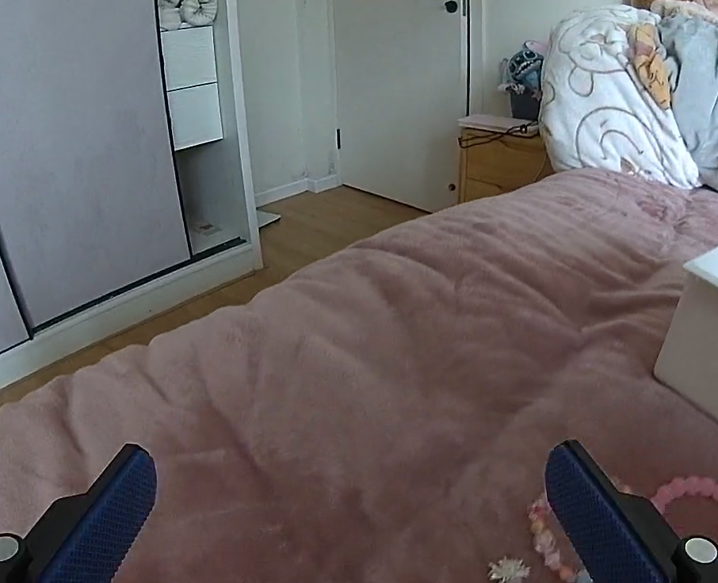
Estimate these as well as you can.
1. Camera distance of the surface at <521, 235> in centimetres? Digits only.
48.1
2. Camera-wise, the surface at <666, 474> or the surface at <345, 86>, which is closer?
surface at <666, 474>
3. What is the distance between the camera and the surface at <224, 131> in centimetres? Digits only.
156.2
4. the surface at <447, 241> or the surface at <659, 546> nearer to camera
surface at <659, 546>
